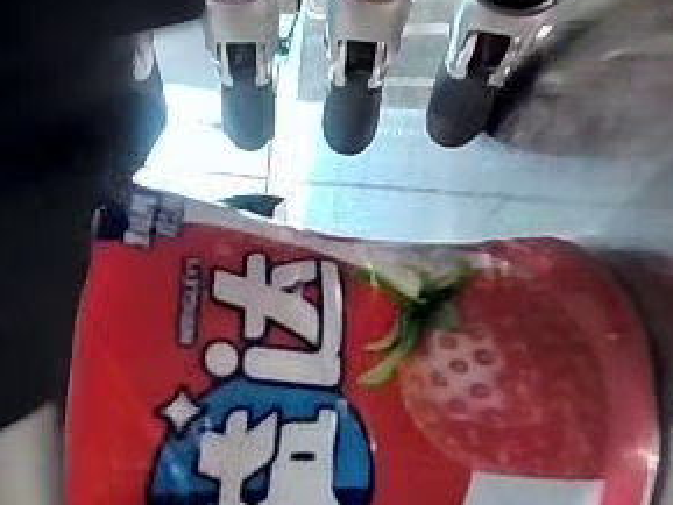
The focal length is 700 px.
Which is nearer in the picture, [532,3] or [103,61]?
[103,61]

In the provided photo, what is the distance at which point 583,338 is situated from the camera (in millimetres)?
101

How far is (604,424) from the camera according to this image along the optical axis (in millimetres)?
98

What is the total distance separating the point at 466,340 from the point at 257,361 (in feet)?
0.096

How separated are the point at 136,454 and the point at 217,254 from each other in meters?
0.027

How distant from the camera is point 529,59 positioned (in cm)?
15.4

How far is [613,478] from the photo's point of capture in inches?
3.84

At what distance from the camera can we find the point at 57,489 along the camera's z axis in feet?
0.227

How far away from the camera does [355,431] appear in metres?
0.090

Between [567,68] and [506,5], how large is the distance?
29mm

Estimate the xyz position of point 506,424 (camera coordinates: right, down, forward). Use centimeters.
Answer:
(2.2, 2.3, 9.6)

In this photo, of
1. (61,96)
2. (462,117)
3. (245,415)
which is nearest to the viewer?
(61,96)

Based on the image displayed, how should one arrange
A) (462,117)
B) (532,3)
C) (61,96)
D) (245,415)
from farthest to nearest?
(462,117), (532,3), (245,415), (61,96)

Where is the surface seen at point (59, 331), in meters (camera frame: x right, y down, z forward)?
(-0.026, 0.007, 0.063)

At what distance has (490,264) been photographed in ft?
0.346

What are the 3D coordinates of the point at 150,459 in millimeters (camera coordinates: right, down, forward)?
(-22, 24, 80)

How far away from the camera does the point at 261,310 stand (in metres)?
0.088

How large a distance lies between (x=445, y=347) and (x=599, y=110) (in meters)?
0.059

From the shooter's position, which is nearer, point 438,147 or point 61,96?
point 61,96

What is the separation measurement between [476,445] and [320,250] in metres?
0.033

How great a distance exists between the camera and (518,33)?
0.431ft

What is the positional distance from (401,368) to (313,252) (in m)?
0.019

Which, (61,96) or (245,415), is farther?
(245,415)
